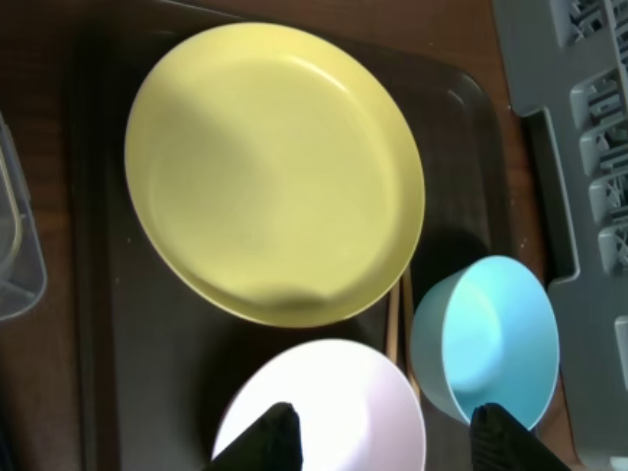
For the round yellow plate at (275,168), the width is 18 centimetres.
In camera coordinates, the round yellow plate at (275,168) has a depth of 30 centimetres.
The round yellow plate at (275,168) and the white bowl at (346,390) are 15 centimetres apart.
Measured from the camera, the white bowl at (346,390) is 30 centimetres away.
